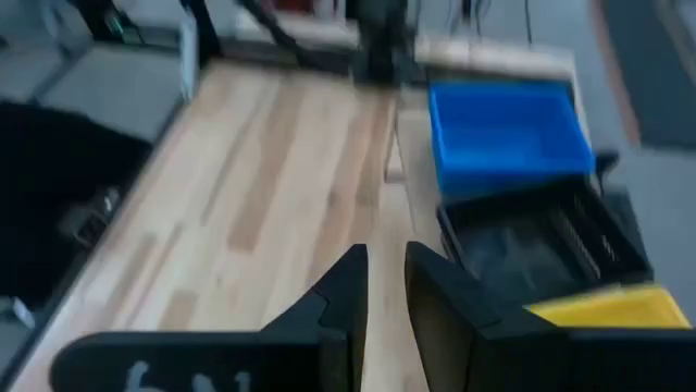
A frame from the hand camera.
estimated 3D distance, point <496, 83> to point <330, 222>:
45.1 centimetres
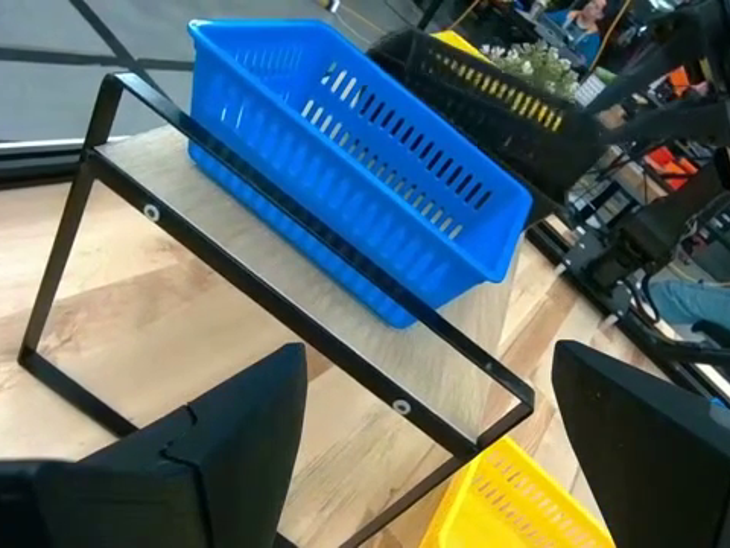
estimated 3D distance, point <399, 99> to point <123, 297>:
22.1 centimetres
